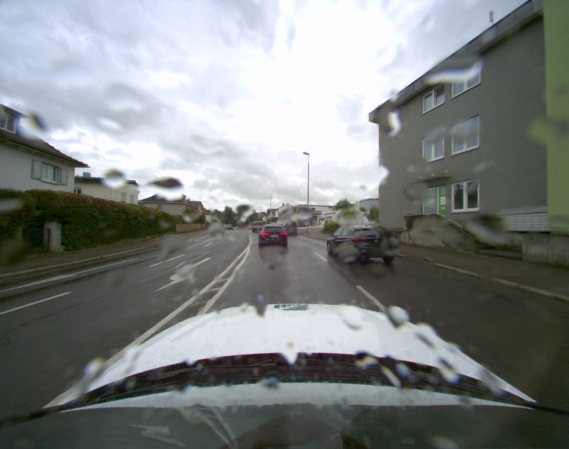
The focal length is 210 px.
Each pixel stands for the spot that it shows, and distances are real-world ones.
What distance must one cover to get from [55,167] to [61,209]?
10503 mm

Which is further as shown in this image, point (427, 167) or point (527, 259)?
point (427, 167)

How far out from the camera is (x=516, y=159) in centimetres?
954

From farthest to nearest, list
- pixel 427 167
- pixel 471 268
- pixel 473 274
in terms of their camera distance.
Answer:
pixel 427 167
pixel 471 268
pixel 473 274

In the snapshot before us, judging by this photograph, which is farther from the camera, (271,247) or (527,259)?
(271,247)

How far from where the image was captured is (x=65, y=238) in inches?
415

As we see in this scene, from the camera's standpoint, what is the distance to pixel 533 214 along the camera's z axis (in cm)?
841

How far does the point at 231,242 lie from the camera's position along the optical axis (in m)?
16.9

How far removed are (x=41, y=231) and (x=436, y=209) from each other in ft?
68.6

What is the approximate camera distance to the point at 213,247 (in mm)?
13439

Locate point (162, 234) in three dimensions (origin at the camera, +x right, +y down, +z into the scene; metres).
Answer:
(-12.38, 1.12, 20.95)

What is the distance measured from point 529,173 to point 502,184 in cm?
96

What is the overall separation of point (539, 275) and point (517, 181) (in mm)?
6332

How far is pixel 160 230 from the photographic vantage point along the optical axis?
20.4 metres

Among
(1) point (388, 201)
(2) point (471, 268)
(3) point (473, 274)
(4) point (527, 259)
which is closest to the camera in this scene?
(3) point (473, 274)

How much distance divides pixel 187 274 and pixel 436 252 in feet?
33.6

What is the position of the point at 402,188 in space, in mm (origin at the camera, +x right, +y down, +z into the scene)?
(8090, -2454, 15169)

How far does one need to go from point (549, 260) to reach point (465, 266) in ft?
8.51

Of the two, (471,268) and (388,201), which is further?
(388,201)

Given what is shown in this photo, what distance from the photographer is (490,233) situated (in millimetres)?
10113

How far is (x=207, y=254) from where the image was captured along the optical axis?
415 inches

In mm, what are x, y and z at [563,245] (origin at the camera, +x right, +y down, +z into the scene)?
(8078, 656, 6244)

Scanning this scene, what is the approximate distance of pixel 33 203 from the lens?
8.90 m
